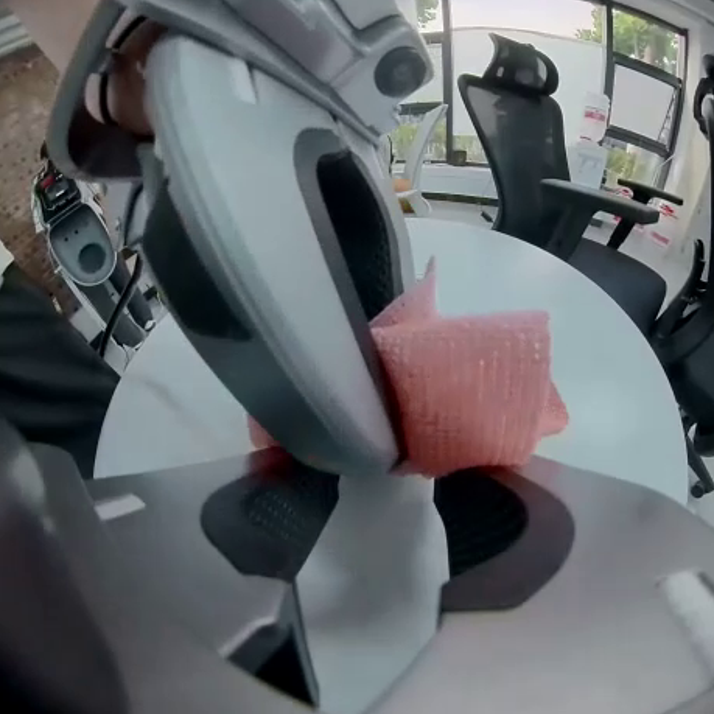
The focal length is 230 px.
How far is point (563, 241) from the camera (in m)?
0.430
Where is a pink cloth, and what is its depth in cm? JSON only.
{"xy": [462, 381], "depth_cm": 5.7}
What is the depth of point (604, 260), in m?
0.616
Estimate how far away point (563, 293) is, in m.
0.198
